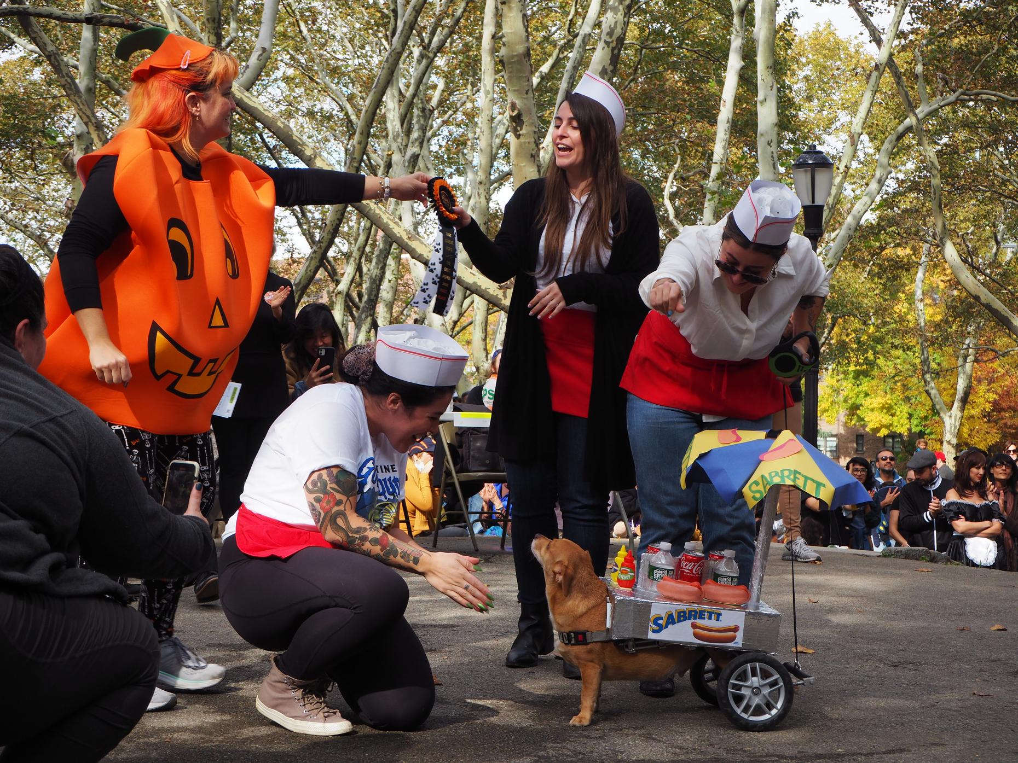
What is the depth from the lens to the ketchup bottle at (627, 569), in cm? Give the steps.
Edge pixels: (626, 550), (626, 589)
Real span across the line of sight ≈ 13.6 cm
Span in the image = 589 - 550 = 39 px
Focal length ≈ 1090 px
Depth = focal length * real span / span in the image = 1090 * 13.6 / 39 = 380.1 cm
